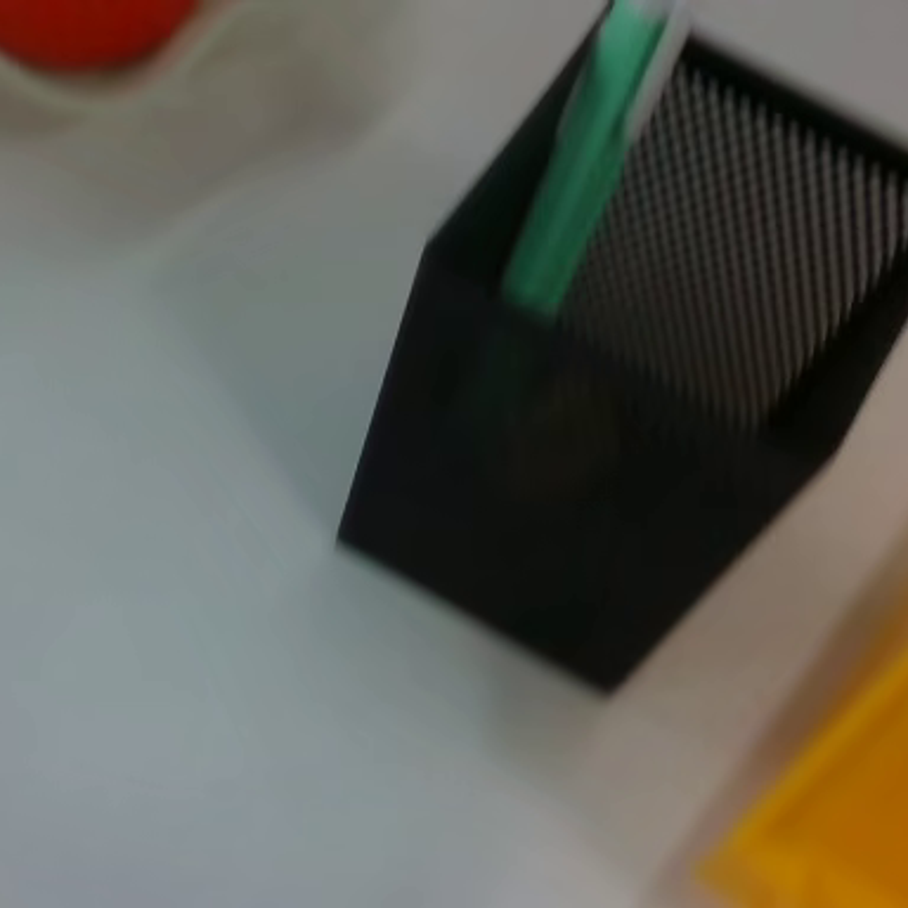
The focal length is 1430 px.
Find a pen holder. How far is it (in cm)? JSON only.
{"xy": [663, 450], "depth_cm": 23.6}
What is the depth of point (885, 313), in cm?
25.4
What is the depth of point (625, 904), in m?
0.30
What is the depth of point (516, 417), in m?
0.25
